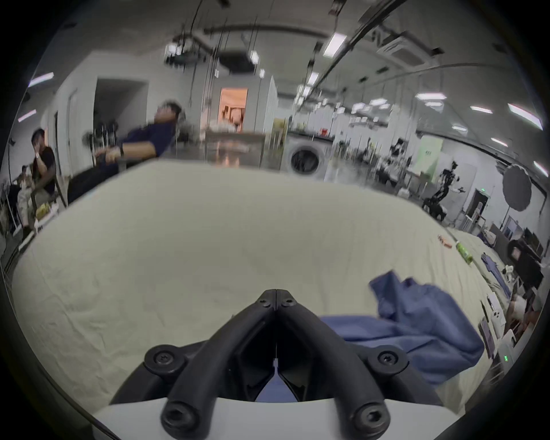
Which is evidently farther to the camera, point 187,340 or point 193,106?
point 193,106

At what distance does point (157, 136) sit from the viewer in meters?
0.885

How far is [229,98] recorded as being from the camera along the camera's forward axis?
5.235 metres

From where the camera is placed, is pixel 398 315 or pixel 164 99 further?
pixel 164 99

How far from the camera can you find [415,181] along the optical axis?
166.83 inches

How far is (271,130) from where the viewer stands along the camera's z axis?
21.302 feet

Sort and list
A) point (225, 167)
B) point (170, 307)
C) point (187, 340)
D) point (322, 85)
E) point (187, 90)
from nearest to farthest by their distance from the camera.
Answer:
point (187, 340)
point (170, 307)
point (225, 167)
point (187, 90)
point (322, 85)

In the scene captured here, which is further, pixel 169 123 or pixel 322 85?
pixel 322 85

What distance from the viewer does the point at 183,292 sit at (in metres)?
0.229

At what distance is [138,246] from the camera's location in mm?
282

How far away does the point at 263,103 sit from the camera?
5.344 metres

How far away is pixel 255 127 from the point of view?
5.877 metres

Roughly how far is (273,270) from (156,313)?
0.227 metres

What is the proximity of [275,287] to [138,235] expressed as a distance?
35.3 cm

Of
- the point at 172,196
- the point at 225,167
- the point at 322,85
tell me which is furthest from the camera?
the point at 322,85

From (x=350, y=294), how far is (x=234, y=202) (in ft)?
1.388

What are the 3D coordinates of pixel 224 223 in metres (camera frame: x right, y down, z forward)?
(-0.134, 0.009, 0.413)

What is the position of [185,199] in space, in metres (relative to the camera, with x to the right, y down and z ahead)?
(-0.300, -0.069, 0.489)

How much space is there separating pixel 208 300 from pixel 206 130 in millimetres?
2022

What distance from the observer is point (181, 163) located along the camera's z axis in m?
0.846

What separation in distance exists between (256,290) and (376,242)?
0.393m

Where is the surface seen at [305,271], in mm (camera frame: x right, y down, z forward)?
(61, 105, 316)

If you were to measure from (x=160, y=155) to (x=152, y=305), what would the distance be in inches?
47.01
